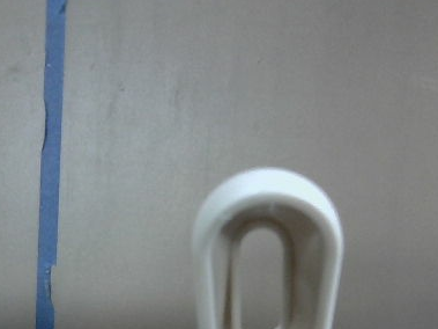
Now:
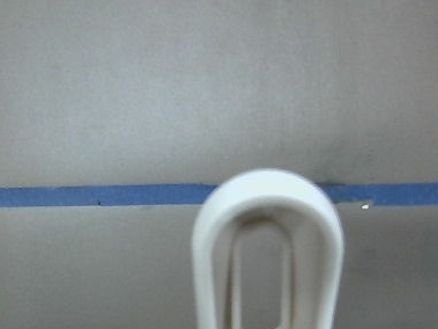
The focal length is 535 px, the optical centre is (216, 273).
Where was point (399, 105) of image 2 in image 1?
out of view
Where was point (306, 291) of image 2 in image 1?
moved
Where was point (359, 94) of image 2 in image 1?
out of view
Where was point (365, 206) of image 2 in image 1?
out of view
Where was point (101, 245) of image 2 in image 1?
out of view
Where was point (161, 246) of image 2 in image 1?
out of view
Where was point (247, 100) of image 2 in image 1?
out of view
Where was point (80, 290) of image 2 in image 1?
out of view
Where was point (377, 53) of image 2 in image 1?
out of view
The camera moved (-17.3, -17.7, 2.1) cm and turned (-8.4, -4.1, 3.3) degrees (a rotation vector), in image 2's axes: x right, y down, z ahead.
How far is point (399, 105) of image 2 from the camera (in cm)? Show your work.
In image 1: out of view, so can't triangulate
Depth ~ 23.3 cm
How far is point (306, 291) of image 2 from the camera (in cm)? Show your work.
In image 1: it moved, so can't triangulate
Depth ~ 13.0 cm
